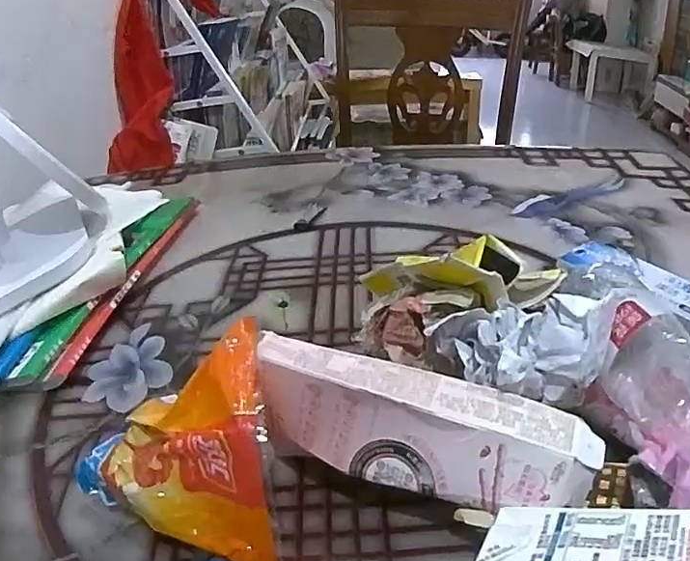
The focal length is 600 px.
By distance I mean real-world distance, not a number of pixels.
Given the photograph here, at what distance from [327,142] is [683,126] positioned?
265.4 centimetres

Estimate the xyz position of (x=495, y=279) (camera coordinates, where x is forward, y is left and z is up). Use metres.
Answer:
(0.301, -0.077, 0.001)

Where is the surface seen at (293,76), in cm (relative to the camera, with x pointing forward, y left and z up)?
(178.2, 18.0, 63.4)

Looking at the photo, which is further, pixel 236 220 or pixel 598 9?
pixel 598 9

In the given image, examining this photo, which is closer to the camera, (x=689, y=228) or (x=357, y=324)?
(x=357, y=324)

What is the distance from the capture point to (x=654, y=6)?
13.079 ft

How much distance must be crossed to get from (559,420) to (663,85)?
3.978m

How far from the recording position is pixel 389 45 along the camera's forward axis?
2033 mm

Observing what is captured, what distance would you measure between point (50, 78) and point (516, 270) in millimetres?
816

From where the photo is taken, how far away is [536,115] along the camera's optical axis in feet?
12.377

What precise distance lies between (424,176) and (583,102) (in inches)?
160.49

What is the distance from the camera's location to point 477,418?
242 millimetres

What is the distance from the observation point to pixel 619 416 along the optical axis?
270 mm

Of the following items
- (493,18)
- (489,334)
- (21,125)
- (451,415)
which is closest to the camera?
(451,415)

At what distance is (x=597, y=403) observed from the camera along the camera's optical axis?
0.931ft

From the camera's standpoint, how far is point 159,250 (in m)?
0.561

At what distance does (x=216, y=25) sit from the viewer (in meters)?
1.114

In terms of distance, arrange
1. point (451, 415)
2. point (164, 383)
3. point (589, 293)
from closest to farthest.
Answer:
1. point (451, 415)
2. point (589, 293)
3. point (164, 383)

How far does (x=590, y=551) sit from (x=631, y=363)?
4.63 inches

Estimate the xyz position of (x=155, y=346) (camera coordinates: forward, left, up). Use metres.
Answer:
(0.425, 0.142, -0.043)

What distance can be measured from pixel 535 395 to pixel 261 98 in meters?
1.304

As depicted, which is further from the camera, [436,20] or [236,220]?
[436,20]

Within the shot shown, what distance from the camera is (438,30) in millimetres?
1188
